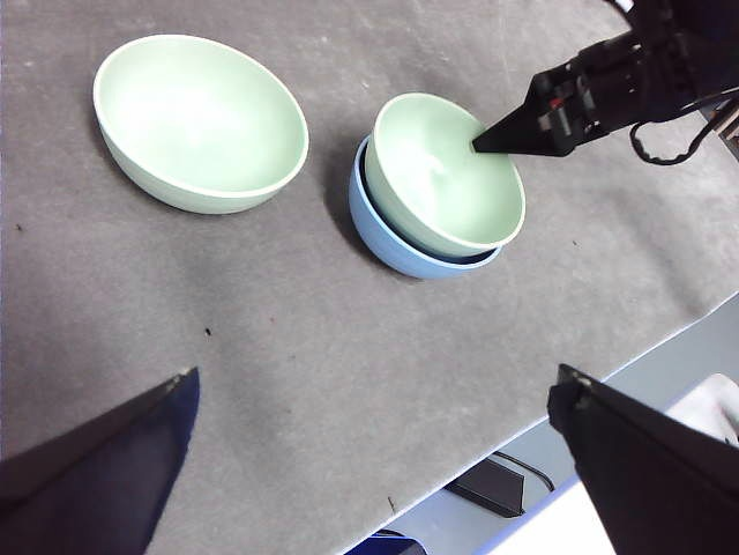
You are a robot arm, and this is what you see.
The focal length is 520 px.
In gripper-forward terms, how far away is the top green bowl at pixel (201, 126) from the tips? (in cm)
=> 30.0 centimetres
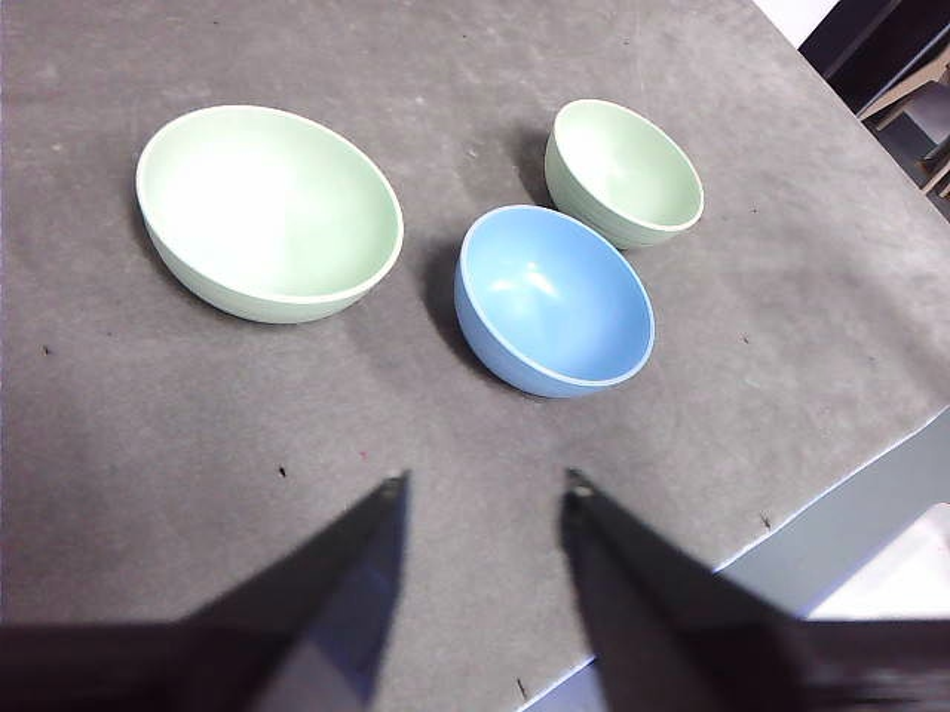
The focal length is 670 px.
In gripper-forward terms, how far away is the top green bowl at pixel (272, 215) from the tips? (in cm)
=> 30.3 centimetres
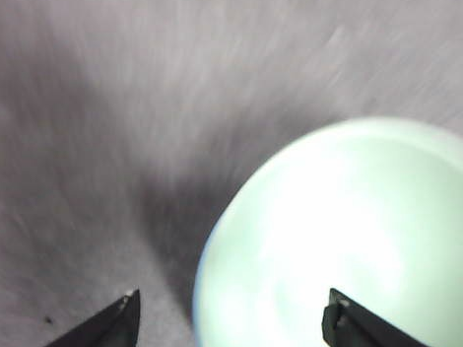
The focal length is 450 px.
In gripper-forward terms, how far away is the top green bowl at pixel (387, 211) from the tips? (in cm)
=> 10.0 centimetres
